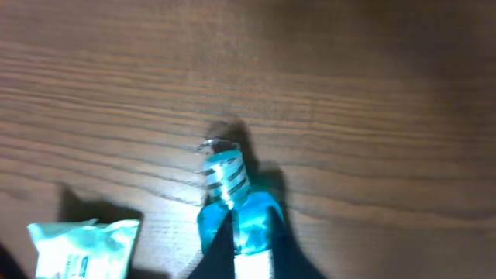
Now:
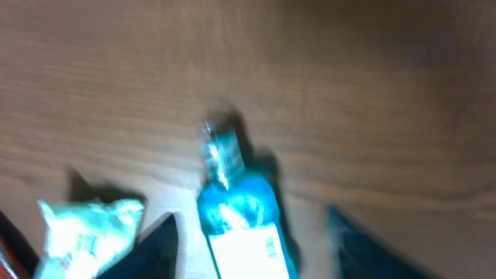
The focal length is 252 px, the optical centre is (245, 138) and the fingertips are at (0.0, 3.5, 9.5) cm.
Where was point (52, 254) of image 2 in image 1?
[39, 275]
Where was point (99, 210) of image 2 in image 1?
[91, 227]
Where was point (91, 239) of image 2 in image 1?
[81, 258]
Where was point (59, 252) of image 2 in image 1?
[46, 273]
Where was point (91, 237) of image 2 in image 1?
[81, 256]
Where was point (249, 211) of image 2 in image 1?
[254, 232]
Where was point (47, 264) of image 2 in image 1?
out of view
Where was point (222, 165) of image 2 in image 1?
[226, 181]
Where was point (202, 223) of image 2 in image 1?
[203, 242]
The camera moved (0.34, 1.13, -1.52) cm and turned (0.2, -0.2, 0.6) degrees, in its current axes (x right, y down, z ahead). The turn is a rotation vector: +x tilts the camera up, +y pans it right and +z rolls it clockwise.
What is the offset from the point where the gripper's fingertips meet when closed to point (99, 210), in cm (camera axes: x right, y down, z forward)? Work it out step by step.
Same point in image 1: (91, 227)
Lens distortion: small
Without the rotation = (91, 227) rotated by (-0.2, 0.2, -0.6) degrees = (93, 229)
Shift in y = 229 - 210 = 19 px
Pixels from centre = 229 - 138 = 91 px
Depth = (focal length * move down - pixels from centre * move ahead) / shift = (252 * 1.13 - 91 * (-1.52)) / 19 = (284.76 - (-138.32)) / 19 = 423.08 / 19 = 22.3 cm
Right of the camera ≈ -13.1 cm
Down from the camera ≈ 6.4 cm
Offset = (right, down, depth) - fingertips = (-13.1, 6.4, 22.3) - (0.0, 3.5, 9.5) = (-13.1, 2.9, 12.8) cm
Would the fingertips close on that exact spot? no
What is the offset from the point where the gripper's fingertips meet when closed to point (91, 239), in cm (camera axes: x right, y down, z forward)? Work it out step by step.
Same point in image 1: (81, 258)
Lens distortion: small
Without the rotation = (81, 258) rotated by (-0.2, 0.2, -0.6) degrees = (83, 261)
Shift in y = 261 - 239 = 22 px
Pixels from centre = 261 - 138 = 123 px
Depth = (focal length * move down - pixels from centre * move ahead) / shift = (252 * 1.13 - 123 * (-1.52)) / 22 = (284.76 - (-186.96)) / 22 = 471.72 / 22 = 21.4 cm
Right of the camera ≈ -13.3 cm
Down from the camera ≈ 8.7 cm
Offset = (right, down, depth) - fingertips = (-13.3, 8.7, 21.4) - (0.0, 3.5, 9.5) = (-13.3, 5.2, 11.9) cm
Would the fingertips close on that exact spot? no
